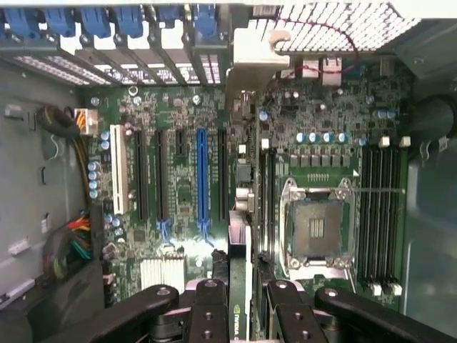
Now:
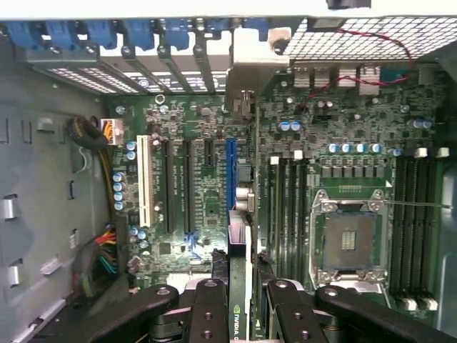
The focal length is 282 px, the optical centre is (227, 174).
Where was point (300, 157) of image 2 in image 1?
[268, 146]
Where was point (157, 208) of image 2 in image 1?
[131, 196]
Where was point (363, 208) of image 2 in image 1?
[330, 196]
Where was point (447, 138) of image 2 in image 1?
[411, 129]
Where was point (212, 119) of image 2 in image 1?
[184, 110]
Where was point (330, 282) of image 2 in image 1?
[300, 269]
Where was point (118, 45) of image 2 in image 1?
[77, 34]
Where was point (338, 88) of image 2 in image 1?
[302, 79]
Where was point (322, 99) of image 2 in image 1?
[289, 90]
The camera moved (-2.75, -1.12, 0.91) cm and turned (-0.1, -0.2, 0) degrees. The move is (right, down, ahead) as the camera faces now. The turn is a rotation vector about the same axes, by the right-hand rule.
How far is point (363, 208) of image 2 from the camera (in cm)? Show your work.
Match in image 1: (330, 196)
Lens distortion: small
Corrected for the turn = (330, 196) rotated by (0.1, 0.2, 0) degrees = (331, 196)
Parallax in x = 331 - 363 = -32 px
Pixels from centre = 331 - 227 = 104 px
Depth = (focal length * move right - pixels from centre * move ahead) / parallax = (282 * (-2.75) - 104 * 0.91) / (-32) = (-775.5 - 94.64) / (-32) = -870.14 / (-32) = 27.2 cm
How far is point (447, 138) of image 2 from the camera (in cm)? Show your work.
Match in image 1: (411, 129)
Lens distortion: small
Corrected for the turn = (411, 129) rotated by (0.1, 0.2, 0) degrees = (412, 128)
Parallax in x = 412 - 447 = -35 px
Pixels from centre = 412 - 227 = 185 px
Depth = (focal length * move right - pixels from centre * move ahead) / parallax = (282 * (-2.75) - 185 * 0.91) / (-35) = (-775.5 - 168.35) / (-35) = -943.85 / (-35) = 27.0 cm
